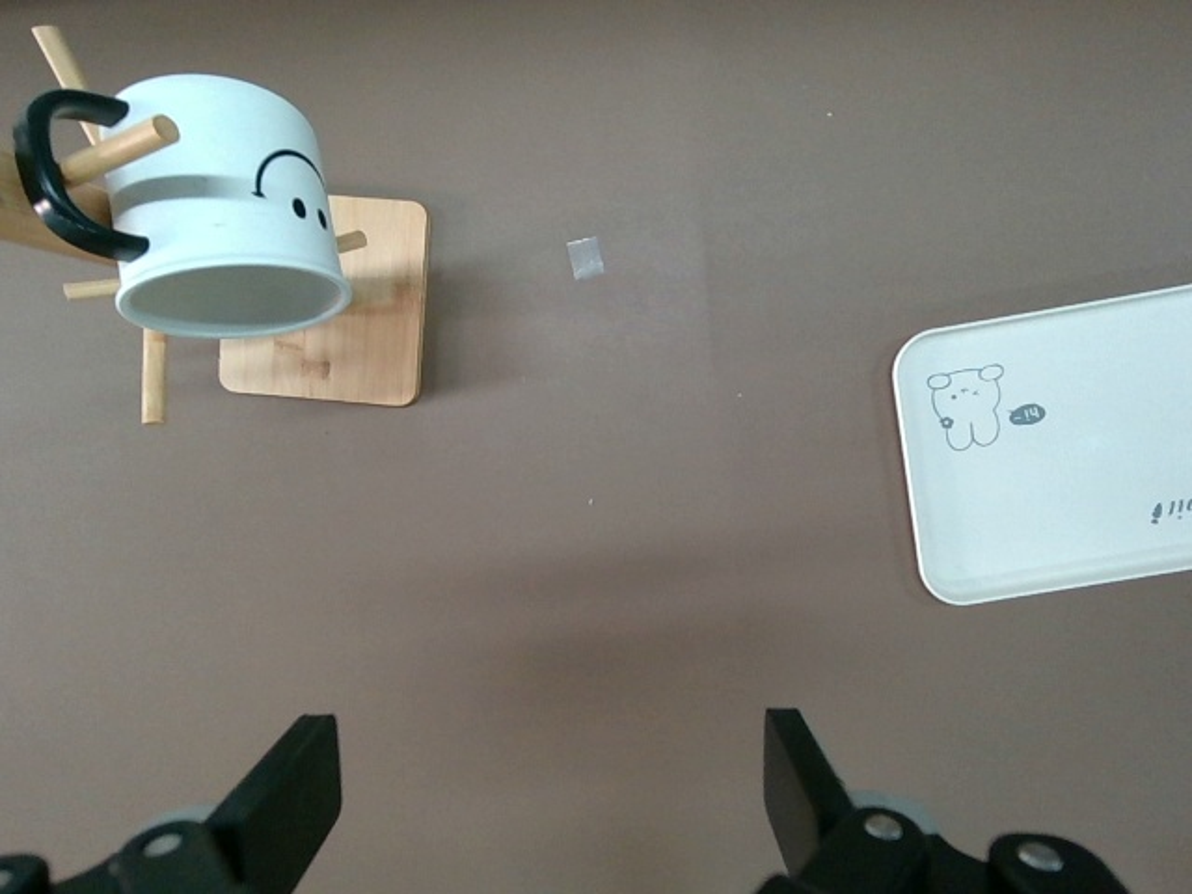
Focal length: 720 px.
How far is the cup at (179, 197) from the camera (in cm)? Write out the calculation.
Real size ≈ 11.3 cm
Edges: (163, 78), (198, 336)
Size in pixels = √((198 − 163)² + (336 − 78)²) = 260 px
Distance from the camera = focal length × real size ÷ size in pixels = 720 × 11.3 ÷ 260 = 31.3 cm
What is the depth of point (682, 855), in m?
0.602
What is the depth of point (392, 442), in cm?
58.2
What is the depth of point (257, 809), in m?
0.115
